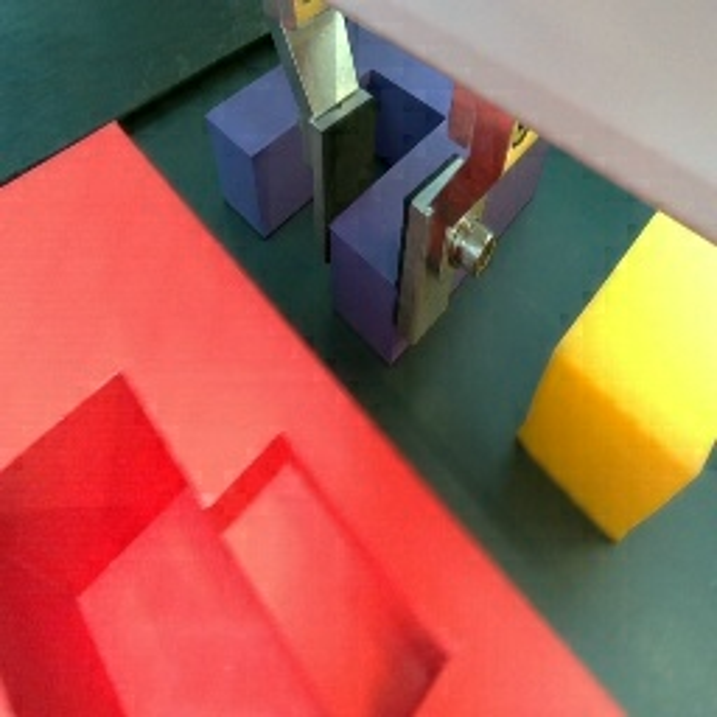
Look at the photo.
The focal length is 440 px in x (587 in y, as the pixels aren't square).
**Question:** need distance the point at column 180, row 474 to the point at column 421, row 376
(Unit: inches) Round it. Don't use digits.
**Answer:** three inches

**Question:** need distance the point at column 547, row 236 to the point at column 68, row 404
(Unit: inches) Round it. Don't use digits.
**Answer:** seven inches

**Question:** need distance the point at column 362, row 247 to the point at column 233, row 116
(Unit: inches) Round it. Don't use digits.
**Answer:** three inches

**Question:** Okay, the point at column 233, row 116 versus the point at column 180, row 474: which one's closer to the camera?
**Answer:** the point at column 180, row 474

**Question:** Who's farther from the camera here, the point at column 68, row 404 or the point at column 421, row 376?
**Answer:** the point at column 421, row 376

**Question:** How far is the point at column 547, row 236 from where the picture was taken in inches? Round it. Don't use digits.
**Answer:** seven inches

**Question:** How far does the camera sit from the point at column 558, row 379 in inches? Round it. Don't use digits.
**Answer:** five inches

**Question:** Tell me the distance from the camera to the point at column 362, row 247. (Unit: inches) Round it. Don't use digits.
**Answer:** six inches

